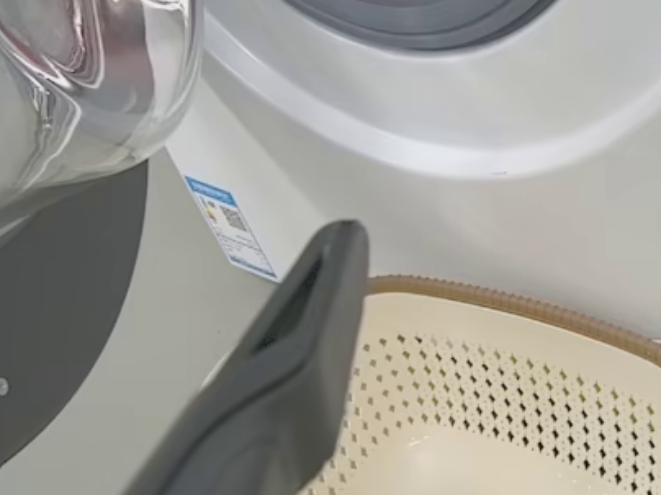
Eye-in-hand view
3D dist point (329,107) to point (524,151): 15.4 centimeters
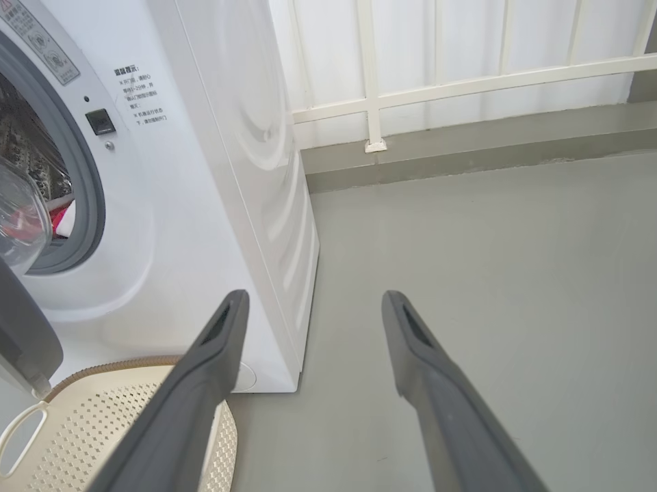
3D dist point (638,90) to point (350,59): 90.0 centimeters
